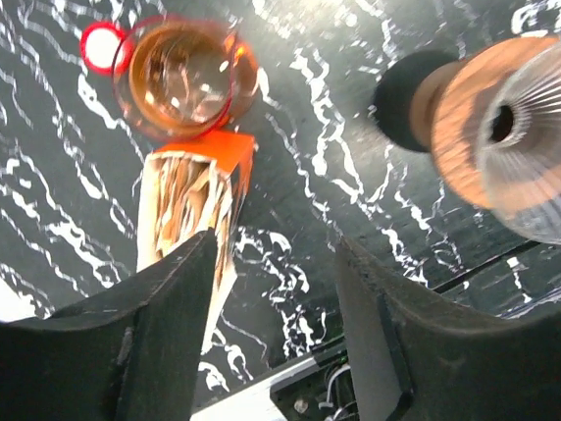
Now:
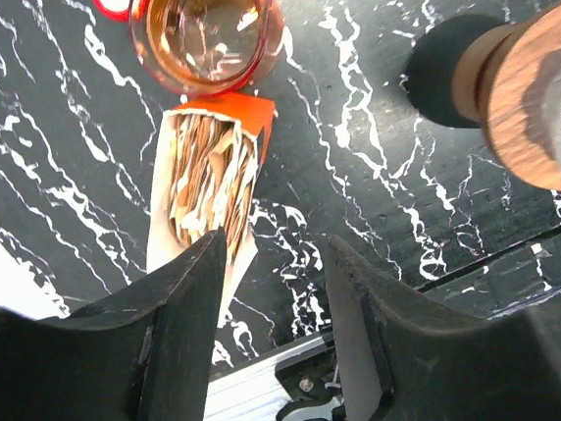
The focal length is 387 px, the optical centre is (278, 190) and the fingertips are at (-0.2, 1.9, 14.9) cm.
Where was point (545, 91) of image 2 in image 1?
[481, 124]
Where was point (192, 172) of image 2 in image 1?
[174, 208]
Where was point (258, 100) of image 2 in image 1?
[237, 137]
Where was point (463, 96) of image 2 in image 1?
[419, 127]
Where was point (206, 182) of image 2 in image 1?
[187, 217]
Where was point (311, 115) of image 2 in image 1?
[289, 147]
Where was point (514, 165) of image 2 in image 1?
[462, 189]
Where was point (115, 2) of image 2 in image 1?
[101, 59]
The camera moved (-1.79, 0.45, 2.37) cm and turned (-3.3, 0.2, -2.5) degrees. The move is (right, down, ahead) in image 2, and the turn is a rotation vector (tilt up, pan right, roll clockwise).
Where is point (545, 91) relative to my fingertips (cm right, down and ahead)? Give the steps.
Same point in image 1: (481, 124)
Lens distortion: small
With the camera's turn undone = (481, 124) rotated by (3.3, -0.2, 2.5) degrees = (485, 110)
Parallax in x = 485 - 545 = -60 px
Pixels from centre = 485 - 278 = 207 px
Depth = (focal length × move right - pixels from centre × move ahead) / parallax = (387 × (-1.79) - 207 × 2.37) / (-60) = (-692.73 - 490.59) / (-60) = -1183.32 / (-60) = 19.7 cm
Right of the camera ≈ 13.9 cm
Down from the camera ≈ -5.1 cm
From the fingertips = (right, down, depth) - fingertips = (13.9, -5.1, 19.7) - (-0.2, 1.9, 14.9) = (14.1, -7.0, 4.8) cm
Would closing now pinch that exact spot? no
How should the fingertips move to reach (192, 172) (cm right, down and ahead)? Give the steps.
Same point in image 1: (174, 208)
Lens distortion: small
With the camera's turn undone = (174, 208) rotated by (3.3, -0.2, 2.5) degrees = (172, 181)
Parallax in x = 172 - 192 = -20 px
Pixels from centre = 172 - 278 = -106 px
Depth = (focal length × move right - pixels from centre × move ahead) / parallax = (387 × (-1.79) - (-106) × 2.37) / (-20) = (-692.73 - (-251.22)) / (-20) = -441.51 / (-20) = 22.1 cm
Right of the camera = (x - centre x) × depth / focal length = (192 - 278) × 22.1 / 387 = -4.9 cm
Down from the camera = (y - centre y) × depth / focal length = (172 - 190) × 22.1 / 387 = -1.0 cm
From the fingertips = (right, down, depth) - fingertips = (-4.9, -1.0, 22.1) - (-0.2, 1.9, 14.9) = (-4.7, -2.9, 7.2) cm
Would closing now pinch that exact spot? no
